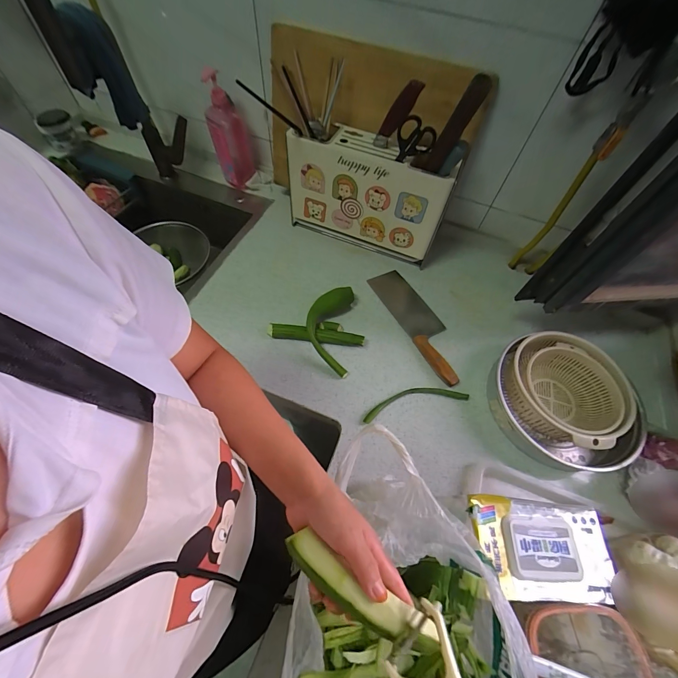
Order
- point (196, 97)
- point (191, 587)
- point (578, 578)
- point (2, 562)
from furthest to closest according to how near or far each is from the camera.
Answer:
point (196, 97) > point (578, 578) > point (191, 587) > point (2, 562)

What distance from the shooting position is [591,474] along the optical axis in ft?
1.92

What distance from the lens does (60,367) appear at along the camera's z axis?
16.8 centimetres

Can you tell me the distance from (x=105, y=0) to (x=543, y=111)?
3.226 ft

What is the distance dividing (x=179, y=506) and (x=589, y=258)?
0.60 meters

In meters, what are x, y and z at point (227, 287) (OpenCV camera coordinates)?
(-0.260, -0.121, 0.726)

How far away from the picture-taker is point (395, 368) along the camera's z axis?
0.64 metres

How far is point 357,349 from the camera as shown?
25.97 inches

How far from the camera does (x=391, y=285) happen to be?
2.503 feet

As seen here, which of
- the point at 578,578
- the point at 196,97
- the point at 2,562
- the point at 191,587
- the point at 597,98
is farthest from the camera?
the point at 196,97

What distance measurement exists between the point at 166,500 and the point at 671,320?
1004 mm

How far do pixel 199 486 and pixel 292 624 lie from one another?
0.21m

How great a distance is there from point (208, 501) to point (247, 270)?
596 mm

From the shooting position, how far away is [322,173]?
2.173 ft

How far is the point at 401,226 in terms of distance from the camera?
27.36 inches

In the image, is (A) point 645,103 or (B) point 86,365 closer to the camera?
(B) point 86,365

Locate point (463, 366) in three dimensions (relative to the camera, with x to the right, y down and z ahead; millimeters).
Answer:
(262, 57, 652)

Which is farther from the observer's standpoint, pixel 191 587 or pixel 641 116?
pixel 641 116

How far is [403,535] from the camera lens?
14.79 inches

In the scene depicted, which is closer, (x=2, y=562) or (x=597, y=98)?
(x=2, y=562)

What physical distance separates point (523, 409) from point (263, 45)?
890 mm

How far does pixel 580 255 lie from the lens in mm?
482

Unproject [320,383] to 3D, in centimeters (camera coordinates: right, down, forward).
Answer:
(-3.7, 8.8, 61.3)
